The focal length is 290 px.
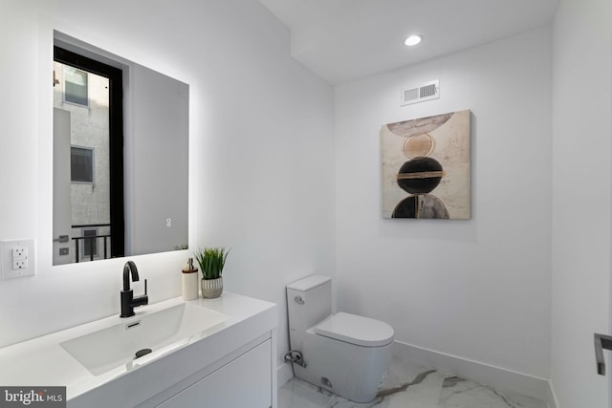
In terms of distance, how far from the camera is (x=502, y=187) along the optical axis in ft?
6.73

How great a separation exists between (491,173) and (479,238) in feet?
1.59

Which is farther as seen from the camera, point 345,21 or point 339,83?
point 339,83

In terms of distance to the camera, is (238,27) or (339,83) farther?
(339,83)

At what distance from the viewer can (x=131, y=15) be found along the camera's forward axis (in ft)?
4.20

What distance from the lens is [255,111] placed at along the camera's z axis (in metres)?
1.92

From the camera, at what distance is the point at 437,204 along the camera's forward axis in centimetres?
226

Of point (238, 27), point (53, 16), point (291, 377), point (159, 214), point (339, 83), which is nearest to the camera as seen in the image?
point (53, 16)

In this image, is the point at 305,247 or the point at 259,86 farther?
the point at 305,247

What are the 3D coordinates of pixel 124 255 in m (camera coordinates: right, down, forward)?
(-0.79, 0.23, 1.26)

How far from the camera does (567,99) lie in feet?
4.84

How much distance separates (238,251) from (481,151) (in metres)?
1.88

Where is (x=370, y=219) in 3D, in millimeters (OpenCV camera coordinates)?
(585, 139, 2604)

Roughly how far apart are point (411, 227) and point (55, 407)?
90.0 inches

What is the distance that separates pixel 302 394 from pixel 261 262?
96cm

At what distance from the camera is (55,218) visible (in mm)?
1061

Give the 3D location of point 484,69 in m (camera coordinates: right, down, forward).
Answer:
(1.32, -1.00, 2.12)

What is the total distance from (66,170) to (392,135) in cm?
219

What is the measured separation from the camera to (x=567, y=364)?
145 centimetres

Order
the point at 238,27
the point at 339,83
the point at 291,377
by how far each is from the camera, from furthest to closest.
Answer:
1. the point at 339,83
2. the point at 291,377
3. the point at 238,27

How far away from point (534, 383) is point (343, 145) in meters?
2.28

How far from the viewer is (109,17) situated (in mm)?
1206

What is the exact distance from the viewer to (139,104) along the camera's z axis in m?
1.34
